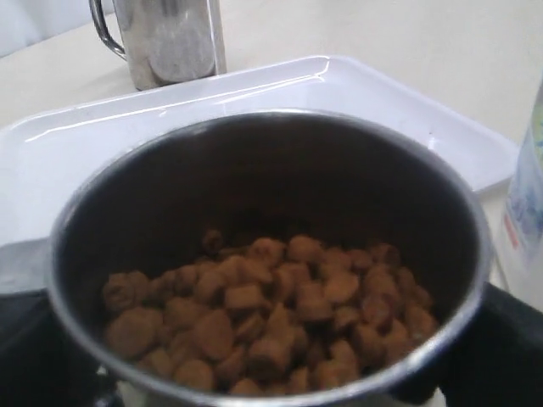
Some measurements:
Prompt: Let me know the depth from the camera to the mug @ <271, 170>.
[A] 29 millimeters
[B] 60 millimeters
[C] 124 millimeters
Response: [C] 124 millimeters

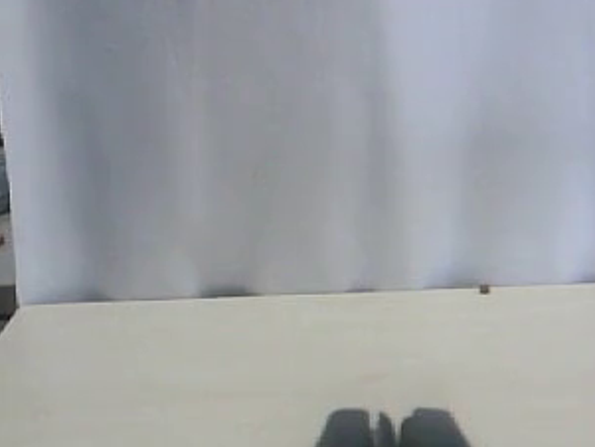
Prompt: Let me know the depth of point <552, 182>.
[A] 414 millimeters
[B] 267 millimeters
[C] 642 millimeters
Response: [C] 642 millimeters

